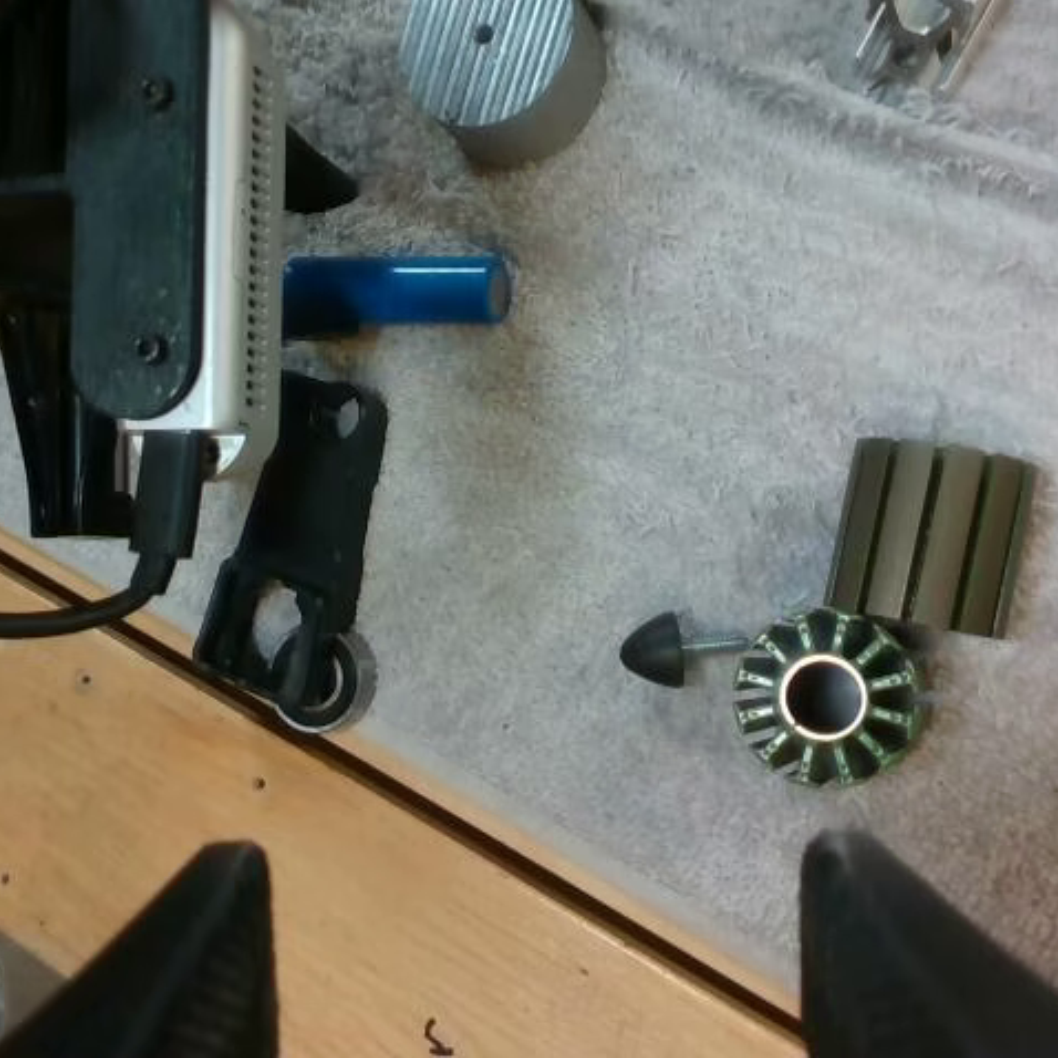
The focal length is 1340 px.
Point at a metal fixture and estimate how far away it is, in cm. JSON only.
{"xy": [828, 704], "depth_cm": 29.9}
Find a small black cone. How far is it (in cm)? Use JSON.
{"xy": [651, 649], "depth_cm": 33.9}
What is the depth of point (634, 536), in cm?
35.7
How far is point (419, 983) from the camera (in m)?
0.372
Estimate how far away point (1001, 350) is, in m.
0.325
